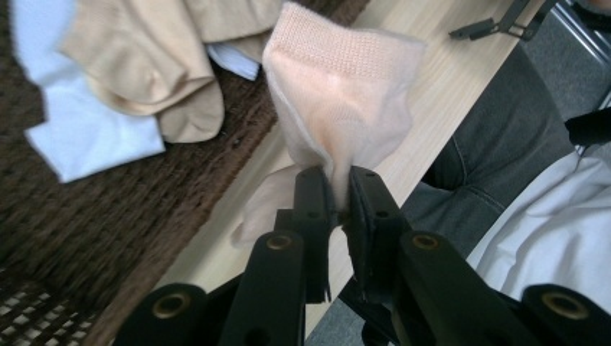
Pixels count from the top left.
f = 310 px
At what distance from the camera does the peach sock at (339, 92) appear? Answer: 108 mm
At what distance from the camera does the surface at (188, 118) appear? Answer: 265 mm
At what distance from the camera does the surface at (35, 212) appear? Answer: 253 mm
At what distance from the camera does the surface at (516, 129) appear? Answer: 443 mm
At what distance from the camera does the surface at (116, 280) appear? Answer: 270 mm
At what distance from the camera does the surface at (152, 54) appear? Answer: 230 mm
